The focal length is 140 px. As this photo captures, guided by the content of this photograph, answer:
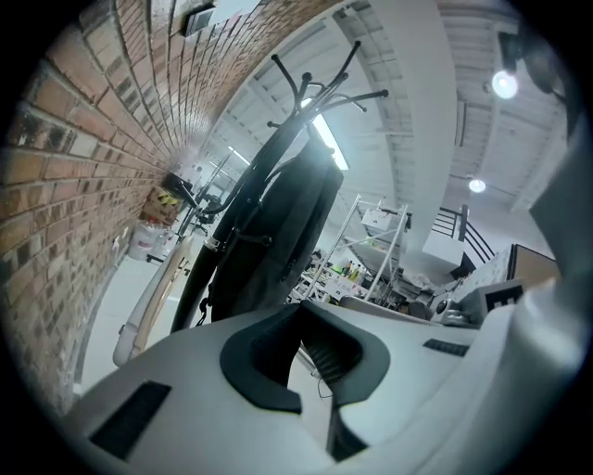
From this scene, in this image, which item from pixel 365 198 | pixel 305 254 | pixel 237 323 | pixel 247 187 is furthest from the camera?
pixel 365 198

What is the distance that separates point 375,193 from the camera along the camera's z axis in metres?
2.419

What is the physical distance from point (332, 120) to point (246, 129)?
6.195ft

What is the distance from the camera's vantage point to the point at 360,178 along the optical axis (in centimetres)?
231.3

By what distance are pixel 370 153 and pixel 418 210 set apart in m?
1.445

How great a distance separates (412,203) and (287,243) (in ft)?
9.458

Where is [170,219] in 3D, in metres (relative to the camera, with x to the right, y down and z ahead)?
(-1.464, -0.196, 1.279)

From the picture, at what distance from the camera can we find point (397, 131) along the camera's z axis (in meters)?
1.165

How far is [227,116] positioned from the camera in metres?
2.178

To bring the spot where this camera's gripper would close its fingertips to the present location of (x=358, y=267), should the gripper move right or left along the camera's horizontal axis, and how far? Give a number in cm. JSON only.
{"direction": "right", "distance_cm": 64.3}

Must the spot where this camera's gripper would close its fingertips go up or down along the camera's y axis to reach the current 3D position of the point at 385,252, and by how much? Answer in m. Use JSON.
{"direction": "down", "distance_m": 0.115}

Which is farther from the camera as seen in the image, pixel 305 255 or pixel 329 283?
pixel 329 283

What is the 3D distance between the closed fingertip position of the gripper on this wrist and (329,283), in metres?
1.291

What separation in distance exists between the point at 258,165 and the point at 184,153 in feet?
6.948

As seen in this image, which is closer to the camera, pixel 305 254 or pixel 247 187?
pixel 305 254

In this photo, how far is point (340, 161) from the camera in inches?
68.47

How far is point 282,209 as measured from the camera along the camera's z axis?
0.815 ft

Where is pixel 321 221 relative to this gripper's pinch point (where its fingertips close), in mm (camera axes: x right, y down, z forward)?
(34, -80, 135)

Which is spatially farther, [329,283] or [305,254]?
[329,283]

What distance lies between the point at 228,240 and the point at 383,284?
2.763m

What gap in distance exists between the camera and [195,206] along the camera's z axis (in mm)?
246

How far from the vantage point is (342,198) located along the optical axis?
10.443 feet

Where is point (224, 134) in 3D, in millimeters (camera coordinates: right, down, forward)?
(-1737, -2458, 2693)

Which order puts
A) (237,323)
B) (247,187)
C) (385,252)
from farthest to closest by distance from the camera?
(385,252), (247,187), (237,323)

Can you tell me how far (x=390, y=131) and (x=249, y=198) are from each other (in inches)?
75.46

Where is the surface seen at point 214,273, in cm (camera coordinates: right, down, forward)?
(-18.7, 8.4, 28.5)

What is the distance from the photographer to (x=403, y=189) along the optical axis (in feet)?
6.525
